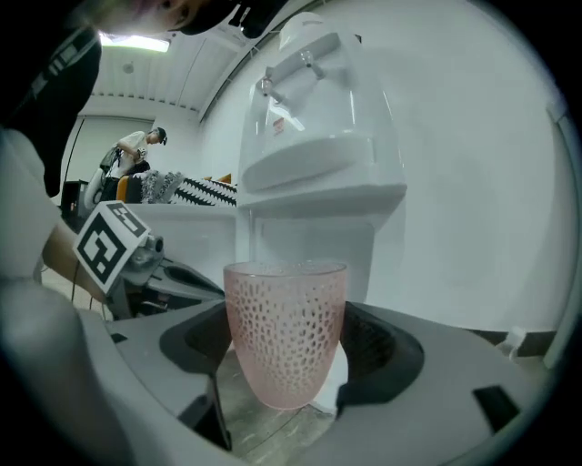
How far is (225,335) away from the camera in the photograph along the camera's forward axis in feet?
0.220

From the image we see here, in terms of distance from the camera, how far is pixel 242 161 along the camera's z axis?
0.911ft

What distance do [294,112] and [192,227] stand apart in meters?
0.299

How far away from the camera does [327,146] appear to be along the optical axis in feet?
0.439

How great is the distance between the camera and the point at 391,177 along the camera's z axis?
0.358ft

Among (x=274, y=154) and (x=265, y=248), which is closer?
(x=274, y=154)

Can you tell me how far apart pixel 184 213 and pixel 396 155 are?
323 millimetres

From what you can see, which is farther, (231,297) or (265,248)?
(265,248)

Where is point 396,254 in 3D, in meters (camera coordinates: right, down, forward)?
(0.126, 0.024, 0.139)

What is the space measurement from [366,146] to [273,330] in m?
0.173

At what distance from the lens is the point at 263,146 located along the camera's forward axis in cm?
26.4

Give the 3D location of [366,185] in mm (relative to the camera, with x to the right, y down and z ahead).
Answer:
(78, -50, 127)

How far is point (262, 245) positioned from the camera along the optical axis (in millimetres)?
315

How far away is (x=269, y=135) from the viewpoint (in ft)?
0.839

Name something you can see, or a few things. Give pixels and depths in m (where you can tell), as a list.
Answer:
- white water dispenser [318, 136]
- cup [285, 309]: 0.057 m

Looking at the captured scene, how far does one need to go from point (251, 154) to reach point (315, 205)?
0.185m

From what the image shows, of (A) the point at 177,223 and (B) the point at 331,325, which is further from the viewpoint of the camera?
(A) the point at 177,223

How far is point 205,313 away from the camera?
2.24 inches
